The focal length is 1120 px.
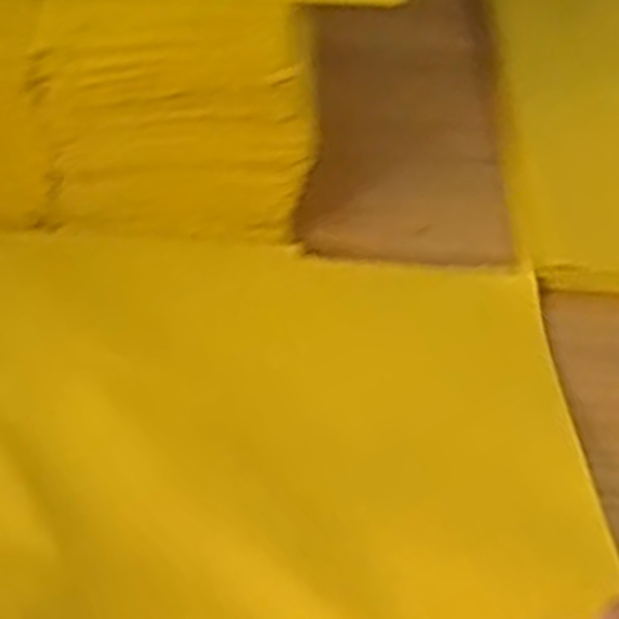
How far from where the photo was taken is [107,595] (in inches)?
16.70

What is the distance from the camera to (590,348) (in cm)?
54.7

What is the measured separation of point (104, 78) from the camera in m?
0.50

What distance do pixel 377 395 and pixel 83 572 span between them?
151 millimetres

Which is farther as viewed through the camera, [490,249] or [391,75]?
[391,75]

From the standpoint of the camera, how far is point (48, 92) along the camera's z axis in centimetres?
50.7

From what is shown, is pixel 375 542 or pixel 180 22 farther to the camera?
pixel 180 22

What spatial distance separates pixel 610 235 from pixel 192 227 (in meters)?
0.21

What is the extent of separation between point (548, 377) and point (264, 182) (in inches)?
6.40

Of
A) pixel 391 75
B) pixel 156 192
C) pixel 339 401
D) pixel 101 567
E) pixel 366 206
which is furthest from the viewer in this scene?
pixel 391 75

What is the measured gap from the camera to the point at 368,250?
0.59 metres

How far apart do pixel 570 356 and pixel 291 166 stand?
15.9 centimetres

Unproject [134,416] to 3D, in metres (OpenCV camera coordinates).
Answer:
(-0.075, 0.046, 0.481)

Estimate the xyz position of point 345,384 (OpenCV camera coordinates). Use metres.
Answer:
(0.015, 0.033, 0.505)

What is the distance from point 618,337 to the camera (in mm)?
552

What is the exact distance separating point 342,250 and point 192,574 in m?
0.21

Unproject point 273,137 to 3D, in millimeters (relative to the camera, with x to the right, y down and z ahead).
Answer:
(-17, -82, 531)

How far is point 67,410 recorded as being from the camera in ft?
1.57

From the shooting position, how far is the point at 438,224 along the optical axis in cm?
60.3

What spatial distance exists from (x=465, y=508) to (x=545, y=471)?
0.04 metres

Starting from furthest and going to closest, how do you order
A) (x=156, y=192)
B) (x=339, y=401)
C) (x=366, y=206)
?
(x=366, y=206)
(x=156, y=192)
(x=339, y=401)

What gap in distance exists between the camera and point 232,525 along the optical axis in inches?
17.81

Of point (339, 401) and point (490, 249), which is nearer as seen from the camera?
point (339, 401)
